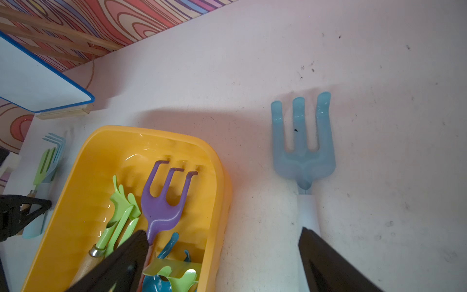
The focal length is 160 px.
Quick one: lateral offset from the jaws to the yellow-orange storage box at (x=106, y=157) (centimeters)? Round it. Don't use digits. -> twenty centimetres left
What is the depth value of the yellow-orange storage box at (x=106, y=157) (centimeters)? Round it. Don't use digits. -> twenty-eight centimetres
